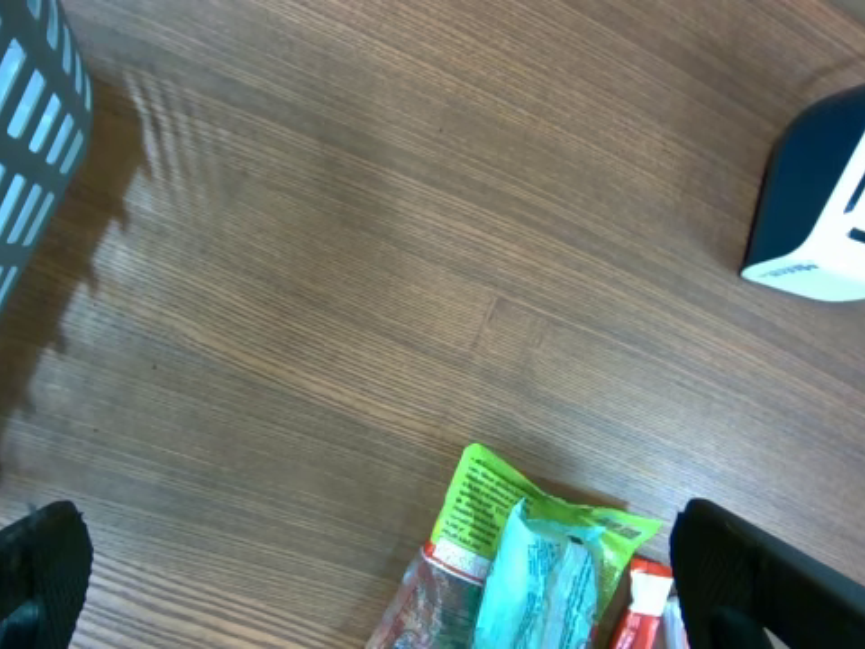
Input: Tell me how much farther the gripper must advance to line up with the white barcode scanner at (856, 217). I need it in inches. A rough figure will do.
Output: 10
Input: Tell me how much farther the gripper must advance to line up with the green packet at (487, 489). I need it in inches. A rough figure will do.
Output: 7
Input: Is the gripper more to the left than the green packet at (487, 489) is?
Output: yes
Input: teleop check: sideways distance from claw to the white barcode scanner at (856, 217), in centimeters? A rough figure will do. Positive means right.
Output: 26
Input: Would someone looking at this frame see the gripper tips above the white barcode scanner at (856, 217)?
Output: no
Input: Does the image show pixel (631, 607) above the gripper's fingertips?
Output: no
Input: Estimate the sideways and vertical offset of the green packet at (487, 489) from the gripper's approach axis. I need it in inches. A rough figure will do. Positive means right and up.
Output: 2, -6
